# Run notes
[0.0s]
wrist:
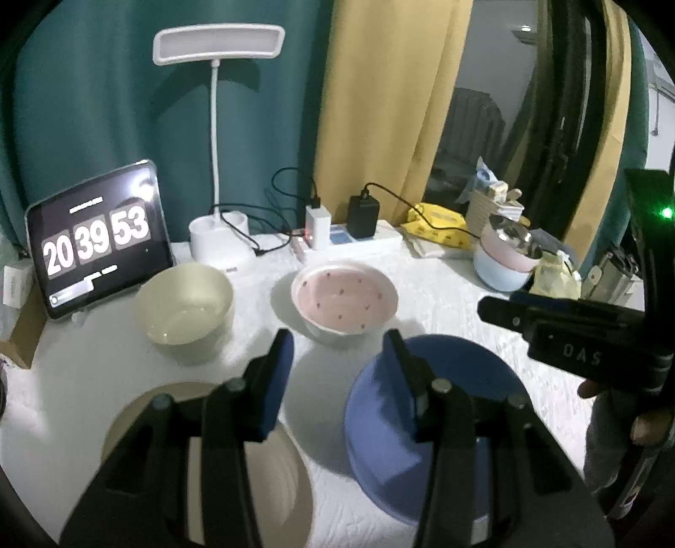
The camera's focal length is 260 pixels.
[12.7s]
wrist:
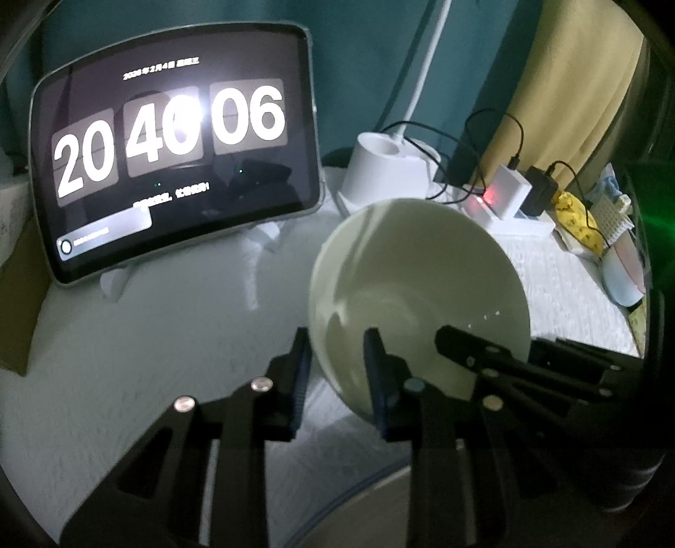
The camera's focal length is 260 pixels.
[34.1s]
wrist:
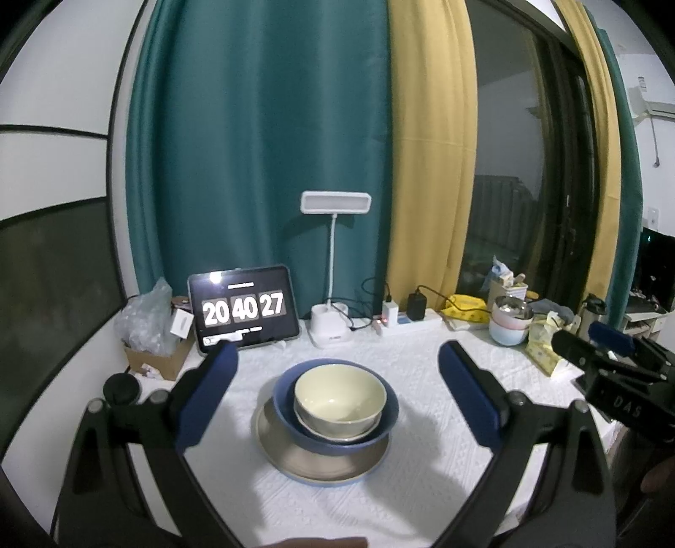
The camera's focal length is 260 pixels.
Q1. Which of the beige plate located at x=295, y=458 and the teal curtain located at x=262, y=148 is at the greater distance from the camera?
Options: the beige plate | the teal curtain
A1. the teal curtain

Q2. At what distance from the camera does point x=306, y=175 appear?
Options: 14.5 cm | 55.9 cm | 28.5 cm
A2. 55.9 cm

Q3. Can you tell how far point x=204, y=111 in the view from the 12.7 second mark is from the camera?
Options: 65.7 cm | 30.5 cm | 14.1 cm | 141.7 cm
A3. 14.1 cm

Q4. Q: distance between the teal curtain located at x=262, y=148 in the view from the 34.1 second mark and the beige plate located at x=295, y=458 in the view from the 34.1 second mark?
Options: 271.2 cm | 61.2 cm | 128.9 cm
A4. 61.2 cm

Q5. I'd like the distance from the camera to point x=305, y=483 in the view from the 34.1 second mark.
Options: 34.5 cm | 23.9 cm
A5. 23.9 cm

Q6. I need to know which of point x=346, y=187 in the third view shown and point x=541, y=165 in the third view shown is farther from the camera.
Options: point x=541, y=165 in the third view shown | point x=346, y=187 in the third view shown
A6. point x=541, y=165 in the third view shown

